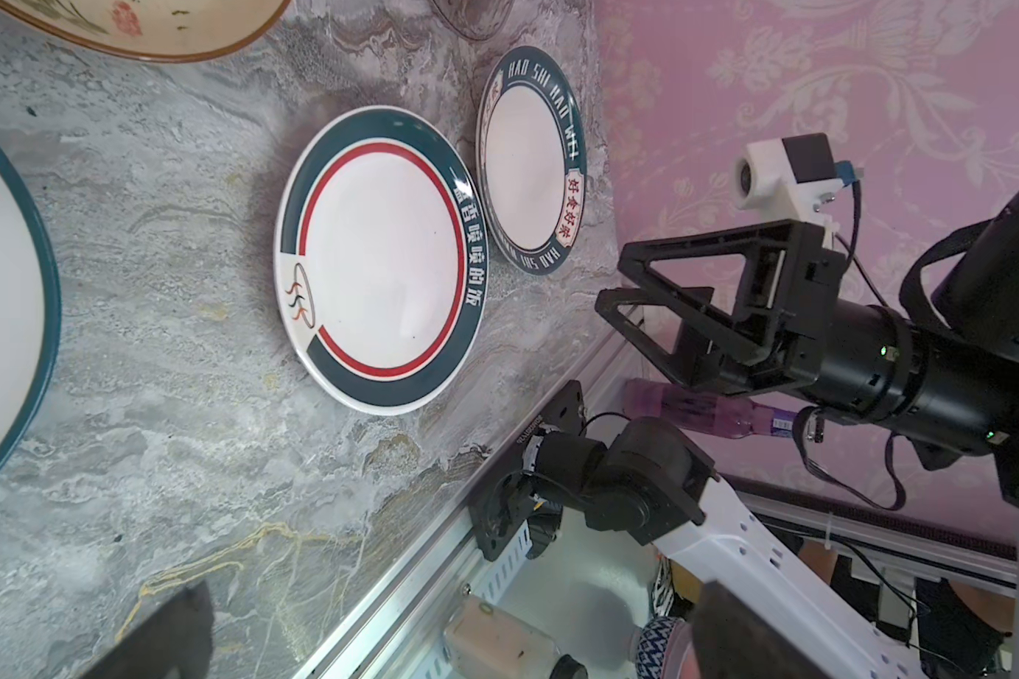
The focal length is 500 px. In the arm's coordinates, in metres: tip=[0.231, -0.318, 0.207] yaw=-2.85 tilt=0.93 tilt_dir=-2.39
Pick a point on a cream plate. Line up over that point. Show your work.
Cream plate: pixel (528, 120)
Spot straight below the gripper: (112, 421)
Offset right in the picture ≈ 0.332 m
Offset up in the picture ≈ 0.187 m
Picture right, in the arm's axes = (cos(yaw), sin(yaw)) = (cos(-2.85), sin(-2.85)) = (-0.958, -0.287)
Picture up, in the arm's axes = (-sin(yaw), cos(yaw)) = (0.287, -0.958)
Move = offset right · picture right + offset up · picture up = 0.332 · (-0.958, -0.287) + 0.187 · (0.287, -0.958) = (-0.264, -0.274) m
Target = tip + move = (0.231, -0.318) + (-0.264, -0.274) = (-0.033, -0.592) m
Length of the move = √((-0.264)² + (-0.274)²) = 0.380 m
Lined up before the move (within 0.02 m)? 0.380 ≥ 0.02, so no
